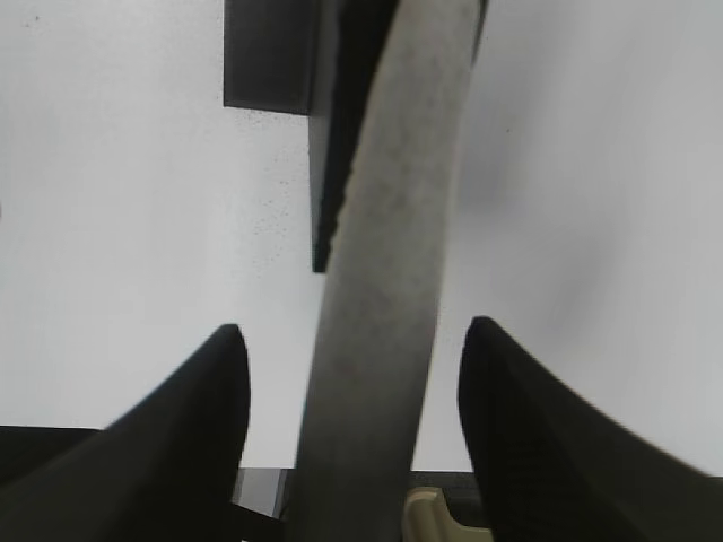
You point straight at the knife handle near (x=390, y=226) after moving zero centimetres to the right and five centimetres up.
